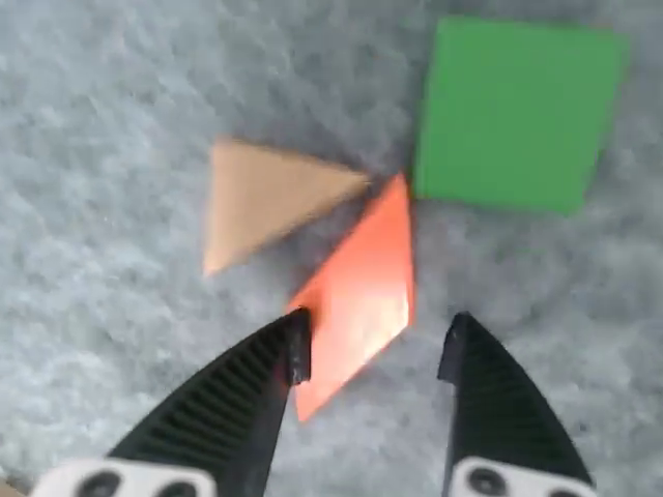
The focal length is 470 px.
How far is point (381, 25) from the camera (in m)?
0.105
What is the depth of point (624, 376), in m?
0.131
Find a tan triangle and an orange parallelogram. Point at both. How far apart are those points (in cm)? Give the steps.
Tan triangle: pixel (265, 198), depth ~ 11.6 cm
Orange parallelogram: pixel (357, 294), depth ~ 11.0 cm
Offset in the image plane ~ 3.3 cm
Depth offset = 11.6 - 11.0 = 0.6 cm
Straight-line distance = sqrt(offset in the image plane**2 + depth offset**2) = sqrt(3.3**2 + 0.6**2) = 3.4 cm
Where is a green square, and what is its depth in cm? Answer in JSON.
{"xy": [513, 114], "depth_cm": 10.1}
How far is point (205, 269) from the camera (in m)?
0.127
